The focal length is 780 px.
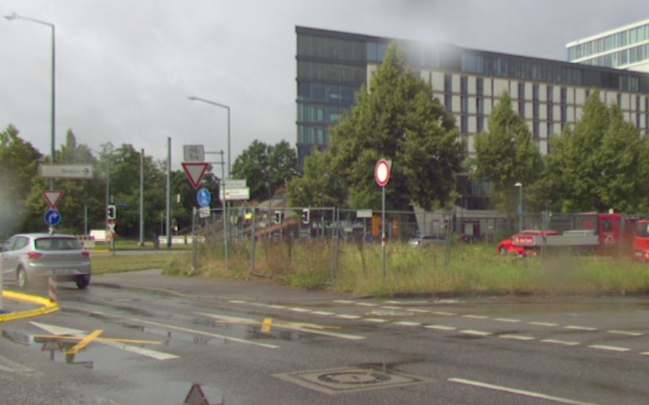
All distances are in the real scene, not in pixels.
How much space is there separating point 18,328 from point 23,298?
4.81m

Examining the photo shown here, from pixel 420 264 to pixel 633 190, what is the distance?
4610cm

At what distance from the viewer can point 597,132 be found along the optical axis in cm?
6448

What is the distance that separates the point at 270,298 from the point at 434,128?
119ft

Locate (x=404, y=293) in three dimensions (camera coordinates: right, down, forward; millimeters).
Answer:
(1856, 2038, 17722)

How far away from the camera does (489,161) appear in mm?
58798

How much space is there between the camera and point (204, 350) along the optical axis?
2657 centimetres

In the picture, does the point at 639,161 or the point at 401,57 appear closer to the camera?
the point at 401,57

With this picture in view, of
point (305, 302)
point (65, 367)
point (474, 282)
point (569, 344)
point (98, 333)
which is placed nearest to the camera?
point (569, 344)

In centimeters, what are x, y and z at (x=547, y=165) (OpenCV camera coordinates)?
(1890, -301, 6522)

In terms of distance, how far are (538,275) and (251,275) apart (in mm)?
7580

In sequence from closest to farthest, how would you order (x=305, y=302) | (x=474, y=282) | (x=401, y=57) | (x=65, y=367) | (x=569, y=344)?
(x=569, y=344) < (x=305, y=302) < (x=474, y=282) < (x=65, y=367) < (x=401, y=57)

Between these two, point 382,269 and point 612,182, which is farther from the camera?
point 612,182

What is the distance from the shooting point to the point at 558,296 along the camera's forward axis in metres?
18.4

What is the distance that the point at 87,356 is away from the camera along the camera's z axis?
3167cm

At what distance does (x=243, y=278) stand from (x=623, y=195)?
155 feet

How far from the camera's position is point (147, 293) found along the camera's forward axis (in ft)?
63.6

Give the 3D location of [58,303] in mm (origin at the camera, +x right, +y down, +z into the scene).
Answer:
(-5161, 1926, 15495)

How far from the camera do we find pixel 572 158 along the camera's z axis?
206ft

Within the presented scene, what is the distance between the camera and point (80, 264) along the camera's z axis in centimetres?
1984

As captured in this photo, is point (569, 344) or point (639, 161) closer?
point (569, 344)

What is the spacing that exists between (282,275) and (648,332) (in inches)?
420

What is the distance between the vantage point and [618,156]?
201 feet
